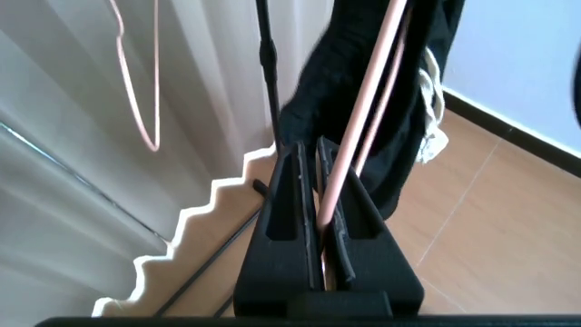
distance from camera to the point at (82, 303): 101 cm
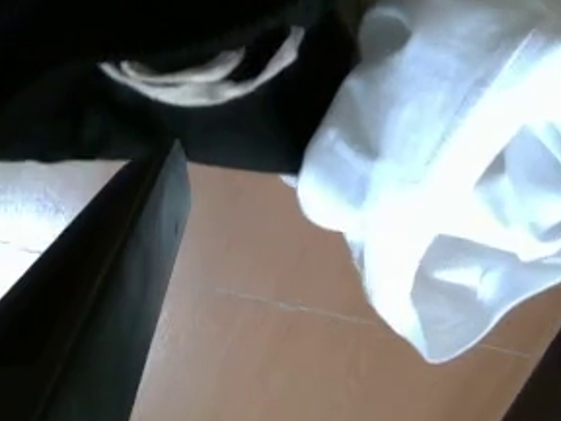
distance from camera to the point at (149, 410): 76 cm
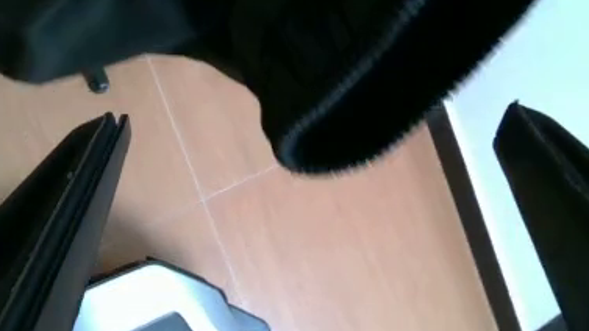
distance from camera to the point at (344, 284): 142 cm
